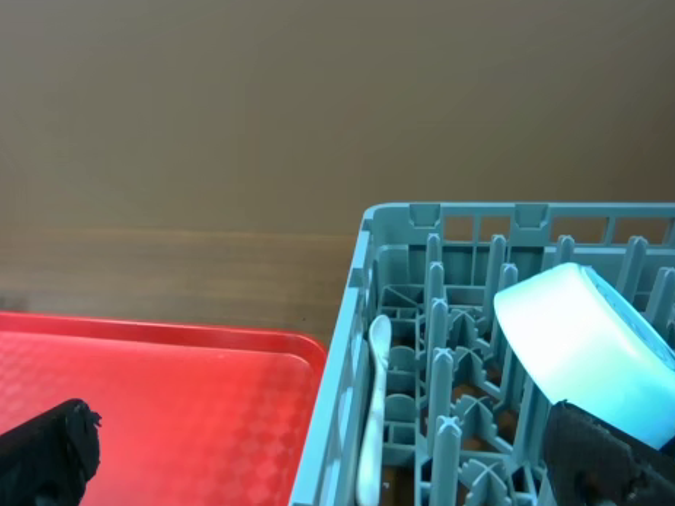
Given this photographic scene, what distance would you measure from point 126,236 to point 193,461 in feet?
1.533

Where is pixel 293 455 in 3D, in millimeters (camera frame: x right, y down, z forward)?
(-30, 138, 321)

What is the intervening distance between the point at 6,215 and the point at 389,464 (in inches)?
29.69

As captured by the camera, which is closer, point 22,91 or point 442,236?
point 442,236

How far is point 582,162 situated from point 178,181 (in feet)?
1.734

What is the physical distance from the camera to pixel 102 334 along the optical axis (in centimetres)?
45.5

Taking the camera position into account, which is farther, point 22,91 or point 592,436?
point 22,91

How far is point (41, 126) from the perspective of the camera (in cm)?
67.0

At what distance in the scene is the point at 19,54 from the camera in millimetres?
630

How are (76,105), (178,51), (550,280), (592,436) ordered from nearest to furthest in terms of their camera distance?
1. (592,436)
2. (550,280)
3. (178,51)
4. (76,105)

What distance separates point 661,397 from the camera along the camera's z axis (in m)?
0.229

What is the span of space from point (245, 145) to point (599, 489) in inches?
23.74

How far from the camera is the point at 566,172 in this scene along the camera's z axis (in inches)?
22.67

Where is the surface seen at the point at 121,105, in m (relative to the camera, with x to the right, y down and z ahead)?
(-0.297, -0.203, 0.635)

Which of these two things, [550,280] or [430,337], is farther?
[430,337]

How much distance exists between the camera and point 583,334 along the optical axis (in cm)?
24.6

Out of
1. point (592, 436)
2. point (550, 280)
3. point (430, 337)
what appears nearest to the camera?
point (592, 436)

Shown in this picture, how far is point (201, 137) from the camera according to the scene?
2.087ft

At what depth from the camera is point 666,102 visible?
527 millimetres

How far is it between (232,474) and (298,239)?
381mm

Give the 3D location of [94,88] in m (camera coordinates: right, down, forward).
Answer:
(-0.335, -0.227, 0.632)

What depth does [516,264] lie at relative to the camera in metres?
0.456

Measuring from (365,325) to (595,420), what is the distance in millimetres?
267
